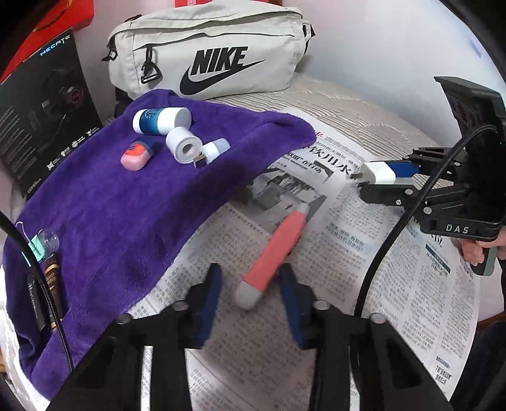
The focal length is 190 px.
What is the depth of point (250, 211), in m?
0.154
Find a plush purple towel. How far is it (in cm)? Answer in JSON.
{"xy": [133, 215], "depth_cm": 14.7}
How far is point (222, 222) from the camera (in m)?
0.149
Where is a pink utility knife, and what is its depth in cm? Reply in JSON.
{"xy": [274, 257], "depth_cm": 12.1}
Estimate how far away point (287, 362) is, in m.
0.092
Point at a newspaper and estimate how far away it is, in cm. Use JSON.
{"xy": [337, 268], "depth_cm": 12.4}
